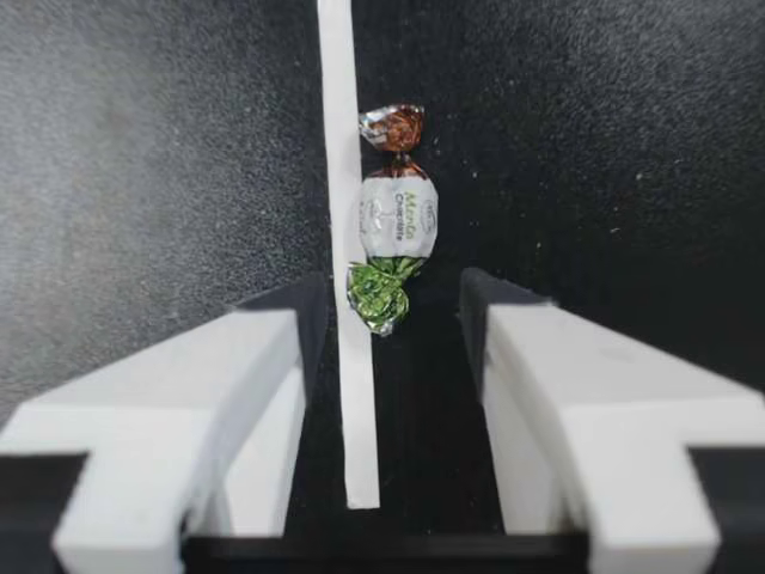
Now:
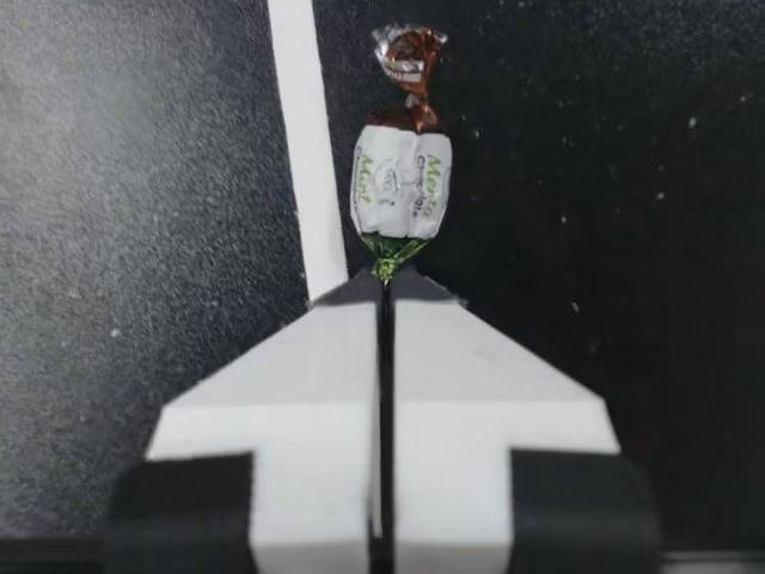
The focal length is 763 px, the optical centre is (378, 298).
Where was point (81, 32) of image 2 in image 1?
[174, 68]
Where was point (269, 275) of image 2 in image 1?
[303, 263]
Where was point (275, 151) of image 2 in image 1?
[316, 166]
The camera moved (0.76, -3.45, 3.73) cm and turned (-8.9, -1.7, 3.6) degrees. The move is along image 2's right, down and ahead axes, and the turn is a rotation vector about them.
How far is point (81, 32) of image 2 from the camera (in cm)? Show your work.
Same point in image 1: (174, 68)
Lens distortion: small
Corrected for the turn = (174, 68) rotated by (8.9, 1.7, -3.6) degrees = (168, -53)
Parallax in x = 168 - 81 = 87 px
Pixels from centre = 168 - 378 = -210 px
Depth = (focal length × move right - pixels from centre × move ahead) / parallax = (763 × 0.76 - (-210) × 3.73) / 87 = (579.88 - (-783.3)) / 87 = 1363.18 / 87 = 15.7 cm
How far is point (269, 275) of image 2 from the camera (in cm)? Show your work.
Same point in image 1: (303, 263)
Lens distortion: small
Corrected for the turn = (303, 263) rotated by (8.9, 1.7, -3.6) degrees = (319, 147)
Parallax in y = 147 - 275 = -128 px
Pixels from centre = 147 - 298 = -151 px
Depth = (focal length × move down - pixels from centre × move ahead) / parallax = (763 × (-3.45) - (-151) × 3.73) / (-128) = (-2632.35 - (-563.23)) / (-128) = -2069.12 / (-128) = 16.2 cm
